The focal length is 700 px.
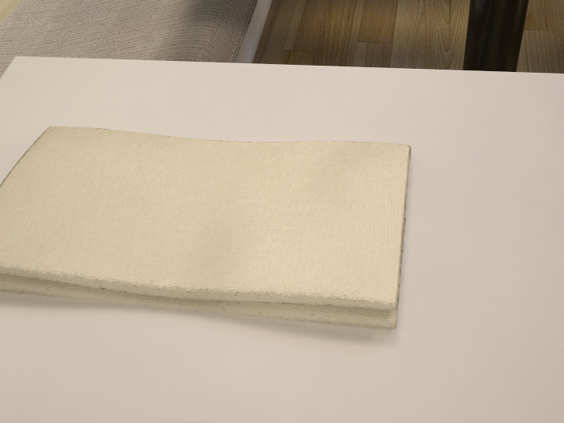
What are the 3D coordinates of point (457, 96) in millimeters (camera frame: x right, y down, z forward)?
(132, -86, 522)

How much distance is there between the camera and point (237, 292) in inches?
16.2

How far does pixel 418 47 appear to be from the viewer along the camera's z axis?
1.76m

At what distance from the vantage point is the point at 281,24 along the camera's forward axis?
1882mm

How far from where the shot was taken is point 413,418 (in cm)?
37

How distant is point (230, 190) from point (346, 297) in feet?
0.40

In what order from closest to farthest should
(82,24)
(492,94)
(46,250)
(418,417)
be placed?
(418,417) → (46,250) → (492,94) → (82,24)

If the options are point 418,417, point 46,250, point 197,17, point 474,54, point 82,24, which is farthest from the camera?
point 474,54

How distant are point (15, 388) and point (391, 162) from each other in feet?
0.88

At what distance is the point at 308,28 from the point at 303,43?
6cm

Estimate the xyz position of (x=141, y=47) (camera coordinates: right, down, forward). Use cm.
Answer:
(-21, -25, 104)

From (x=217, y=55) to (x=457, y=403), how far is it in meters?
0.74

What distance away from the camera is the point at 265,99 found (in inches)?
21.4

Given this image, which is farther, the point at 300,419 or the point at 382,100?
the point at 382,100

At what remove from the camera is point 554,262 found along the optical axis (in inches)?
16.6

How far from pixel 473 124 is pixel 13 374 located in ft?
1.13

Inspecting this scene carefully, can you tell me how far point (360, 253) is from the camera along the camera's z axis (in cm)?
41

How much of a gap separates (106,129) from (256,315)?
0.20m

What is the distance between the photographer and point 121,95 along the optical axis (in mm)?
565

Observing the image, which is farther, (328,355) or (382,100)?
(382,100)

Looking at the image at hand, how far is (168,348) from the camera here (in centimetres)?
41

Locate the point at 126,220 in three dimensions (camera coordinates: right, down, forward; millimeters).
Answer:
(-100, 6, 456)

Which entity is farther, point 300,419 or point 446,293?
point 446,293
